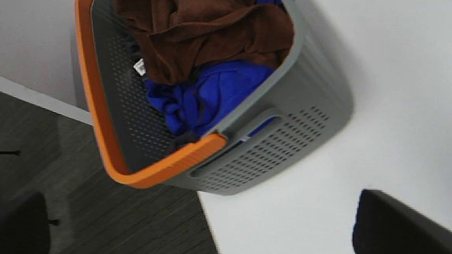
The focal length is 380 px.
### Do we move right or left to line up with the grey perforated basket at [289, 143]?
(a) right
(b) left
(a) right

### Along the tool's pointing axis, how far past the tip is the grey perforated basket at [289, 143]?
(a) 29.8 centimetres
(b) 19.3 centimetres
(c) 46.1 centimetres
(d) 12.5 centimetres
(a) 29.8 centimetres

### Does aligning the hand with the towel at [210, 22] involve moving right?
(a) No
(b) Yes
(b) Yes

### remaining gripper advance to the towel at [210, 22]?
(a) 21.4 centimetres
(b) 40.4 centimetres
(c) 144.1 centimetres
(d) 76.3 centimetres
(b) 40.4 centimetres

